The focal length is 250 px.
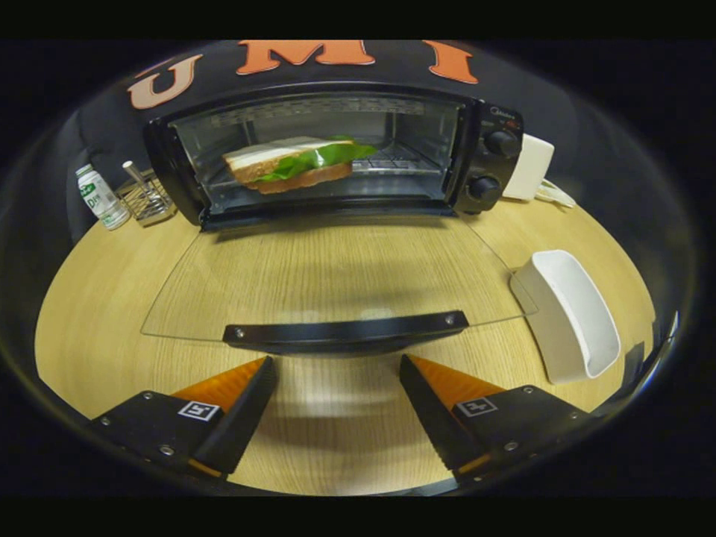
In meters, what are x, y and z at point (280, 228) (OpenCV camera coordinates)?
(-0.089, -0.047, 0.278)

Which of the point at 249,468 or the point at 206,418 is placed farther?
the point at 249,468

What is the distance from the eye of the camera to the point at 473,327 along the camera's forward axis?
7.94 inches

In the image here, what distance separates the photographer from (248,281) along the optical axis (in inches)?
9.06

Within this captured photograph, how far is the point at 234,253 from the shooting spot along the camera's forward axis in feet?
0.831

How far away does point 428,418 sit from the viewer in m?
0.099

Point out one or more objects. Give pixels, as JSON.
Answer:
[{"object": "small bottle", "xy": [101, 196]}, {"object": "wire holder", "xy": [148, 198]}, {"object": "toaster oven", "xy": [330, 153]}, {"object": "sandwich", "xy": [293, 162]}, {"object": "white dish", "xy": [569, 317]}, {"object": "white box", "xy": [530, 168]}]

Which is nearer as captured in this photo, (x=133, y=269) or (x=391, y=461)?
(x=391, y=461)

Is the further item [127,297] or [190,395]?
[127,297]

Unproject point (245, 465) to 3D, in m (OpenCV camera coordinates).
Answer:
(-0.069, 0.142, 0.109)

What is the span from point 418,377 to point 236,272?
0.206m

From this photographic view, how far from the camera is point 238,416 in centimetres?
8.0

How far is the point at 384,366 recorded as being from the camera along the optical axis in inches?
6.77

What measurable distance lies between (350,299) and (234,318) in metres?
0.107

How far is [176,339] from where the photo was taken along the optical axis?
0.172 meters

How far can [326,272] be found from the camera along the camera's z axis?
9.49 inches

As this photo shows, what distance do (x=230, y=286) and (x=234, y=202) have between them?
11.3cm

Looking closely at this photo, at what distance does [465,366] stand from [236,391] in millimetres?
176
